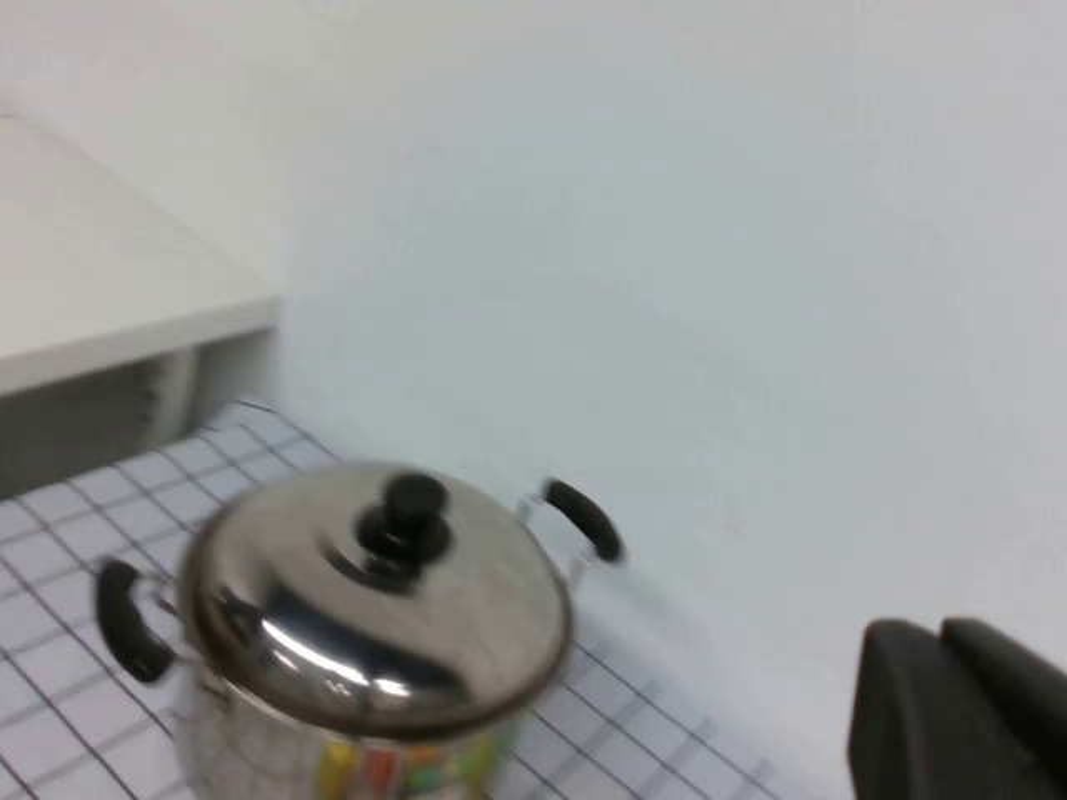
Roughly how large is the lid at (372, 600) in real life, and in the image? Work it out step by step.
True size ≈ 20.6 cm
Opposite edges: (184, 600), (567, 600)
Size in pixels = 567 - 184 = 383 px
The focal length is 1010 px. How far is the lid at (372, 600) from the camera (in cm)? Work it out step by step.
Depth = focal length · true size / size in pixels = 1010 · 20.6 / 383 = 54.3 cm
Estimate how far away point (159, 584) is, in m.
0.705
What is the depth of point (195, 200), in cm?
98.0
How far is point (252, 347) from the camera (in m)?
0.980
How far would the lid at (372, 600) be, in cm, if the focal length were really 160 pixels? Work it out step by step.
Depth = focal length · true size / size in pixels = 160 · 20.6 / 383 = 8.6 cm
